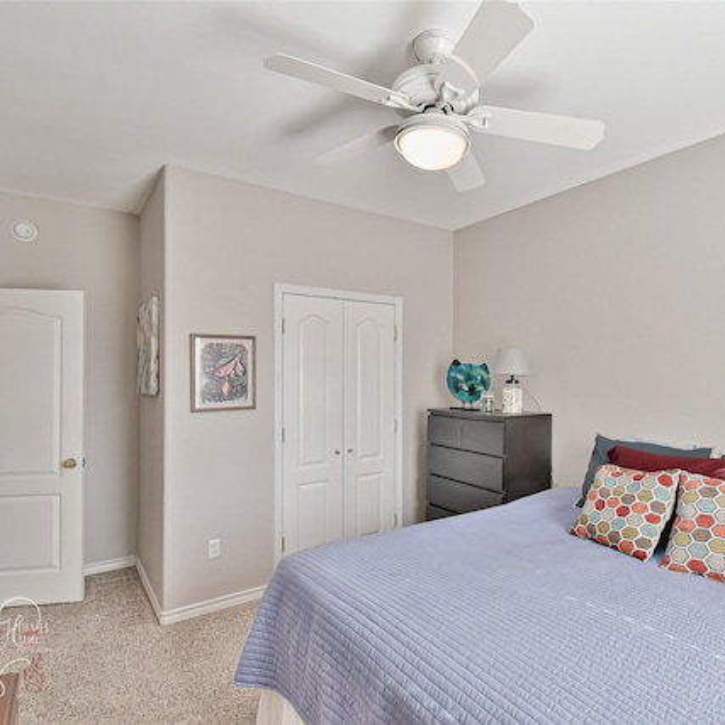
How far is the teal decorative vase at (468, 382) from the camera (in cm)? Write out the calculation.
Edge pixels: (468, 362), (468, 405)
Real size ≈ 31.6 cm
Size in pixels = 405 − 362 = 43 px
Focal length ≈ 510 px
Depth = focal length × real size ÷ size in pixels = 510 × 31.6 ÷ 43 = 374.8 cm
